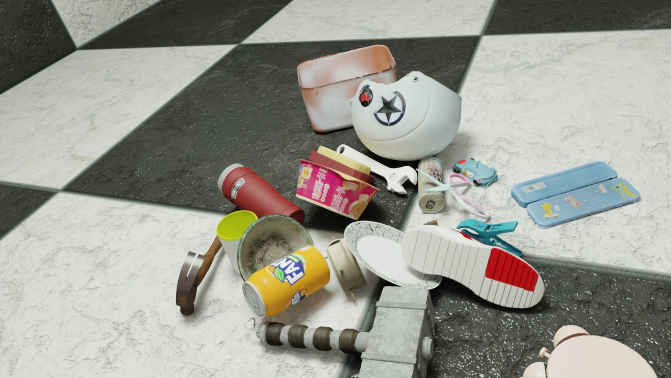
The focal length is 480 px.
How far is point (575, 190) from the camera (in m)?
0.936
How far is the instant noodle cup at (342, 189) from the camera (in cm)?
99.1
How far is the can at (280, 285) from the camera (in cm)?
83.6
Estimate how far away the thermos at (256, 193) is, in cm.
104.8
